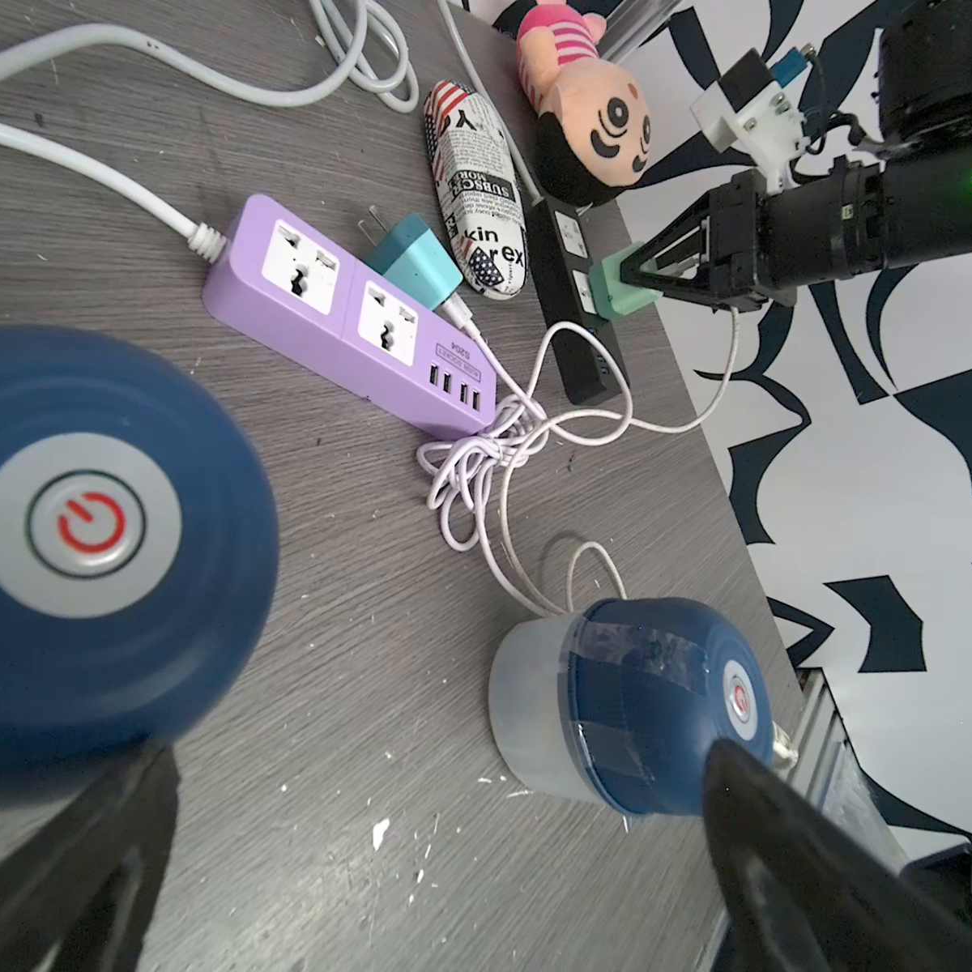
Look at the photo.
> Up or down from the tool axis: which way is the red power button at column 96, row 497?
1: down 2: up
2: up
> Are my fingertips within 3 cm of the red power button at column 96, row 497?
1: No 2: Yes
1: No
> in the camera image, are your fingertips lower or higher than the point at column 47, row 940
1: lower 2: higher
2: higher
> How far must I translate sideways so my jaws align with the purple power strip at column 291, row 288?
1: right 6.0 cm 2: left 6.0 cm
2: left 6.0 cm
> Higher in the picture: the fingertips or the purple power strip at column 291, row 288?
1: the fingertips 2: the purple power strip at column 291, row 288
2: the purple power strip at column 291, row 288
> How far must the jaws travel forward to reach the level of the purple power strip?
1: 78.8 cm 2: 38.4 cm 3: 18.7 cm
3: 18.7 cm
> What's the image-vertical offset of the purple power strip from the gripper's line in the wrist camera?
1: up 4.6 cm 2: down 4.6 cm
1: up 4.6 cm
